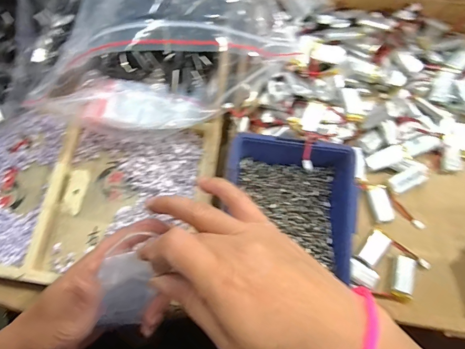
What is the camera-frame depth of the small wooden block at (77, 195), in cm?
37.1
